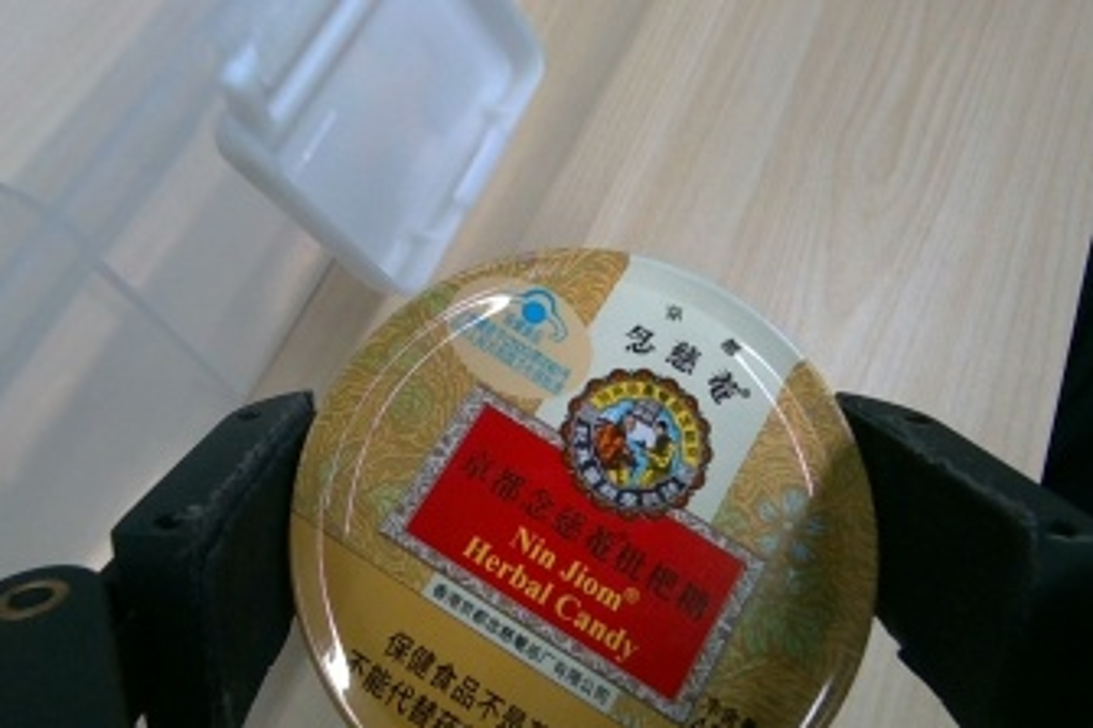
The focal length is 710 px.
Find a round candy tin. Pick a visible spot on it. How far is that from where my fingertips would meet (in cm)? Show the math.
Where the fingertips would meet: pixel (569, 439), depth ~ 11.4 cm
Round candy tin: pixel (582, 514), depth ~ 7.9 cm
Ahead = object depth - fingertip depth = 7.9 - 11.4 = -3.5 cm
Right of the fingertips ~ -0.1 cm
Down from the fingertips ~ 0.6 cm
Distance = sqrt(ahead**2 + right**2 + down**2) = sqrt((-3.5)**2 + (-0.1)**2 + 0.6**2) = 3.6 cm
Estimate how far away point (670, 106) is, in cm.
22.7
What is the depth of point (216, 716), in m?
0.069
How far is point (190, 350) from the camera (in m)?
0.193
